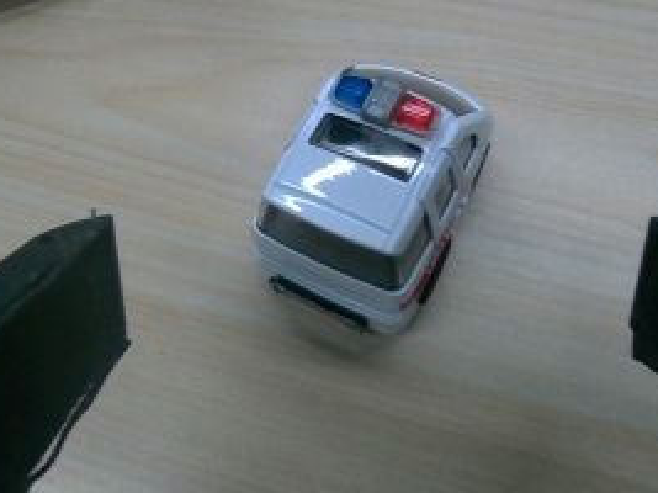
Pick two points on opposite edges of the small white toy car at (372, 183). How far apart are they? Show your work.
Real size ≈ 5.4 cm
Opposite edges: (319, 306), (420, 75)
Size in pixels = √((420 - 319)² + (306 - 75)²) = 252 px
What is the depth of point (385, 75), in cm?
11.3
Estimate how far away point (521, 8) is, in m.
0.16
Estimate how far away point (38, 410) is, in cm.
6.4
